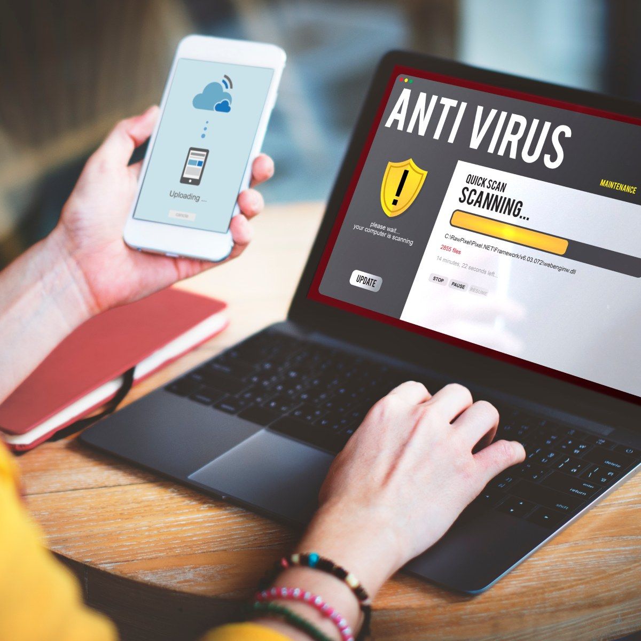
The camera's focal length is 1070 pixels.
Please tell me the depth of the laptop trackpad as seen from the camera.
564 mm.

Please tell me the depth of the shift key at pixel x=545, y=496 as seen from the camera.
534 mm.

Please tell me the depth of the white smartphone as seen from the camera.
665 mm.

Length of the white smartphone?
140 mm.

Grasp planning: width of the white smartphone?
63 mm.

